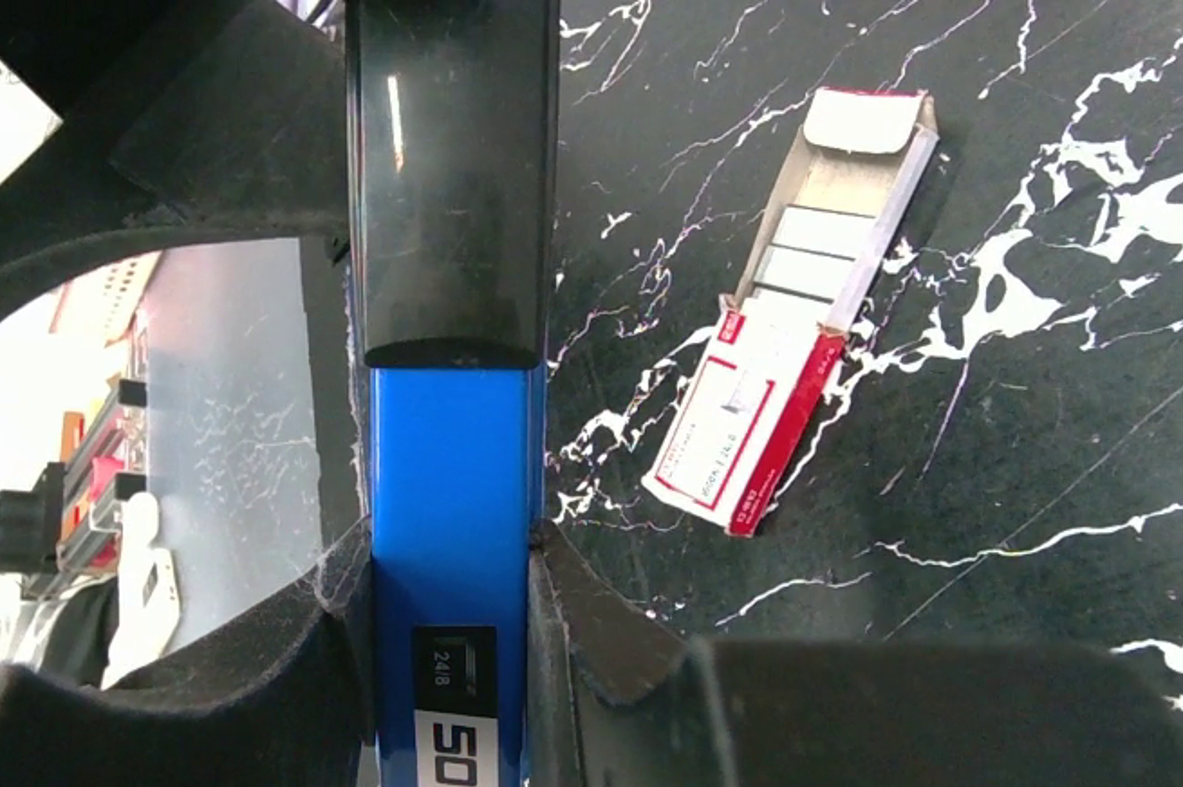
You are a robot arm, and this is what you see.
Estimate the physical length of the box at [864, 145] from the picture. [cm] 13.1 centimetres
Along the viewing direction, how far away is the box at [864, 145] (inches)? 8.8 inches
